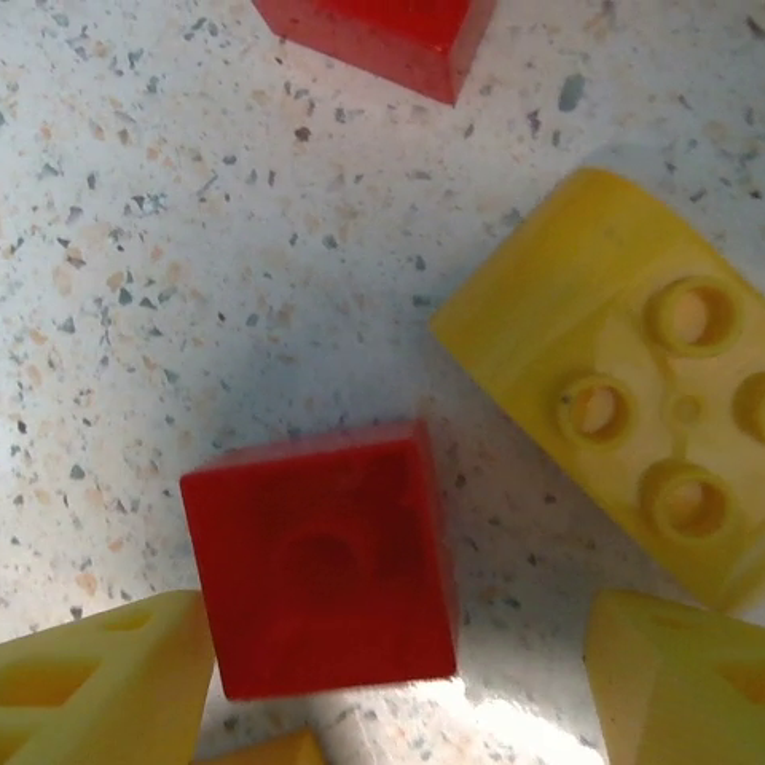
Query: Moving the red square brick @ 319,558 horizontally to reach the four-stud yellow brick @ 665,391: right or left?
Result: Right.
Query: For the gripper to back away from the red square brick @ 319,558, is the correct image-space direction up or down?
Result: Down.
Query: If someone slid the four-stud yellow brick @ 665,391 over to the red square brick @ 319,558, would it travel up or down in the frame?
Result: Down.
